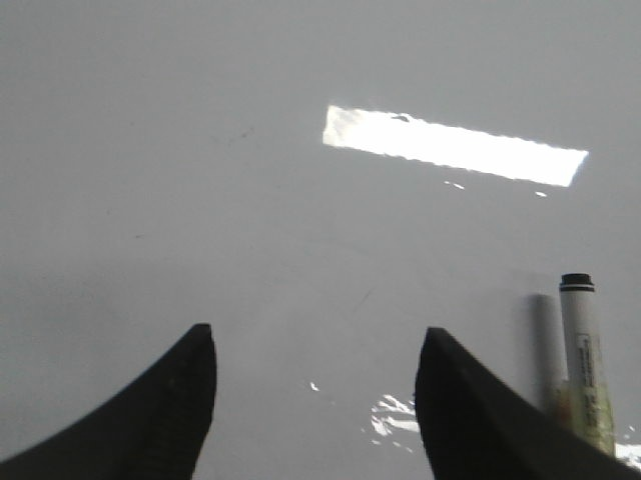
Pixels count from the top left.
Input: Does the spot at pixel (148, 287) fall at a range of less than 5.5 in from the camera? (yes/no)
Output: No
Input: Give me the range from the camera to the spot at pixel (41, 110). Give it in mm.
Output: Estimated at 246 mm.
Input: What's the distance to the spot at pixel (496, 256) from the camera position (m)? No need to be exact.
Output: Estimated at 0.26 m.
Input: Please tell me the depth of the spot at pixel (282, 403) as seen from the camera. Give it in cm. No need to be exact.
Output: 23 cm from the camera.
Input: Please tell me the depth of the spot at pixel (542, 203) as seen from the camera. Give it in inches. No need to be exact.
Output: The spot at pixel (542, 203) sits about 11 in away.
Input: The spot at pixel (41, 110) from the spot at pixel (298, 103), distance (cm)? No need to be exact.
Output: About 13 cm apart.
